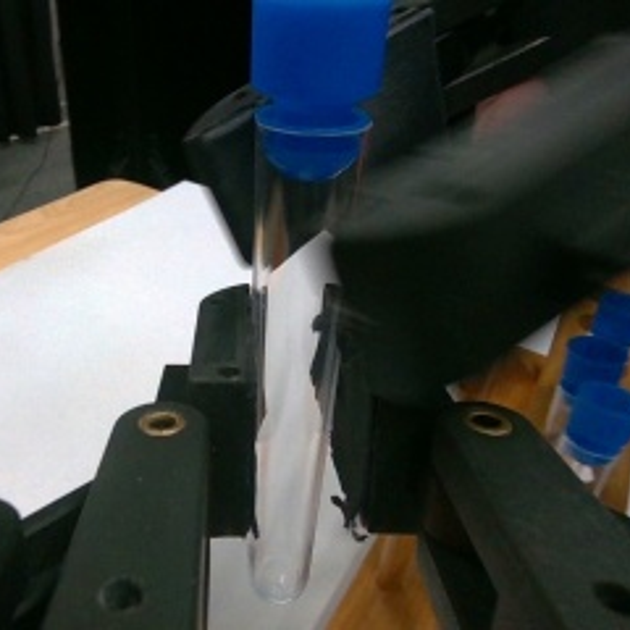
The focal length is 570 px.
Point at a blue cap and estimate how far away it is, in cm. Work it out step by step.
Location: (610, 410)
Edge pixels: (583, 458), (618, 388)
Size in the image = sqrt((618 - 583)^2 + (458 - 388)^2) = 78 px
Actual size: about 2.2 cm
Depth = focal length * actual size / size in the image = 570 * 2.2 / 78 = 16.1 cm
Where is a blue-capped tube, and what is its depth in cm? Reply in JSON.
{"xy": [318, 38], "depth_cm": 5.4}
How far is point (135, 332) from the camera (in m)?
0.370
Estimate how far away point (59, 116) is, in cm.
253.2
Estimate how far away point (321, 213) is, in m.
0.065
